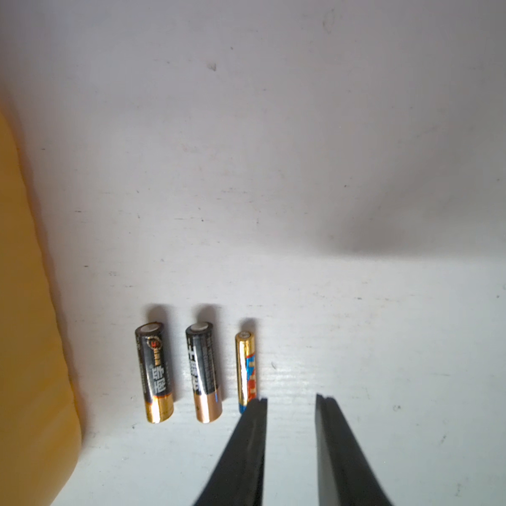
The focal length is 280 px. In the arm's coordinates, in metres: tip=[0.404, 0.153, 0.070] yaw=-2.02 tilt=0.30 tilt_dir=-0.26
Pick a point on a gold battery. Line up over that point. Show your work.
Gold battery: at (246, 346)
Going straight down, the gripper lands at: (293, 336)
Gap right in the image ≈ -0.023 m
Gap up in the image ≈ -0.002 m
Image right, in the arm's axes = (cos(yaw), sin(yaw)) = (cos(-2.02), sin(-2.02)) = (-0.434, -0.901)
Image up, in the arm's axes = (-sin(yaw), cos(yaw)) = (0.901, -0.434)
Move = gap right · image right + gap up · image up = -0.023 · (-0.434, -0.901) + (-0.002) · (0.901, -0.434) = (0.008, 0.022) m
Goal = tip + move = (0.404, 0.153) + (0.008, 0.022) = (0.412, 0.175) m
Distance to move = √(0.008² + 0.022²) = 0.023 m
Lined up already (within 0.02 m)? 0.023 ≥ 0.02, so no
